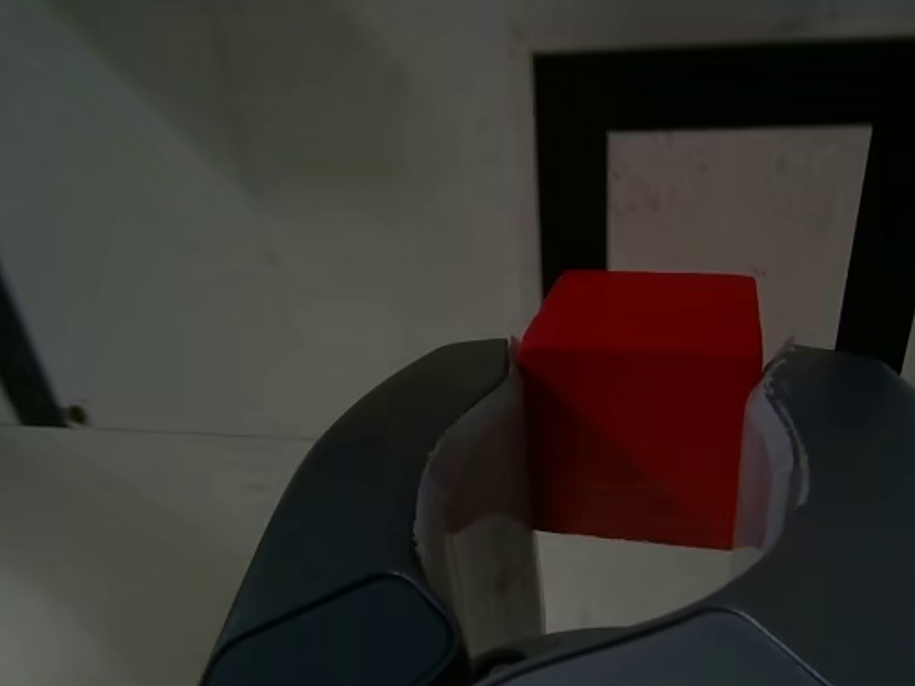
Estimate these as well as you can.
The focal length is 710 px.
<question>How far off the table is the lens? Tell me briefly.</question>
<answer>The lens's height over the table is 185mm.</answer>
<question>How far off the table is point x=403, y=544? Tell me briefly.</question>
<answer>Point x=403, y=544 is 128mm above the table.</answer>
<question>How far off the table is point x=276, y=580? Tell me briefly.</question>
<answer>Measured up from the table, point x=276, y=580 is at 134mm.</answer>
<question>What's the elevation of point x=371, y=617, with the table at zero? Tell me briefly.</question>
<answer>Relative to the table, the height of point x=371, y=617 is 137mm.</answer>
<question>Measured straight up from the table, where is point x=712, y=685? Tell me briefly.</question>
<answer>Measured up from the table, point x=712, y=685 is at 144mm.</answer>
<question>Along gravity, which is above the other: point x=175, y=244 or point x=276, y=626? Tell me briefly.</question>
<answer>Of point x=175, y=244 and point x=276, y=626, point x=276, y=626 is higher.</answer>
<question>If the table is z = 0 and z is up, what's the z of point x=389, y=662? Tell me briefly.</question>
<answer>Measured up from the table, point x=389, y=662 is at 142mm.</answer>
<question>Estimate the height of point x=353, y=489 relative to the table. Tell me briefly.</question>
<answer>Point x=353, y=489 is 120mm above the table.</answer>
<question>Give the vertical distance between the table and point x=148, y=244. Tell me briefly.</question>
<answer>Measured up from the table, point x=148, y=244 is at 0mm.</answer>
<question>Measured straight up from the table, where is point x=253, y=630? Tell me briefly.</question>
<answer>Measured up from the table, point x=253, y=630 is at 140mm.</answer>
